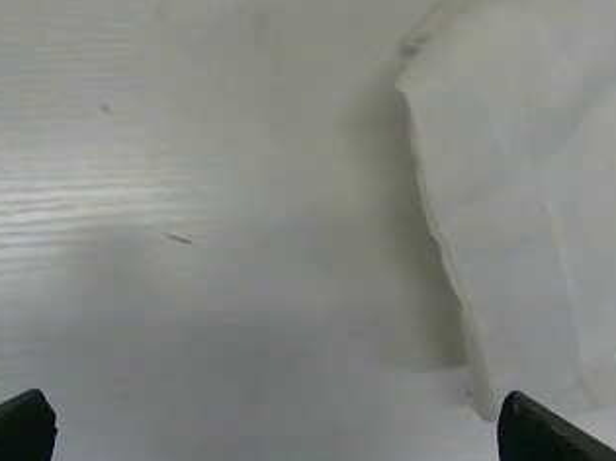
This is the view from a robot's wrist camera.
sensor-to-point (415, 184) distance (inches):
13.2
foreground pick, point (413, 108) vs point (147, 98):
point (413, 108)
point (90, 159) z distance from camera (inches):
11.9
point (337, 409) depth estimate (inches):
12.8
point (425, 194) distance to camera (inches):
10.8
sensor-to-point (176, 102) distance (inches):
12.2
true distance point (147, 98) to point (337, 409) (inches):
5.9
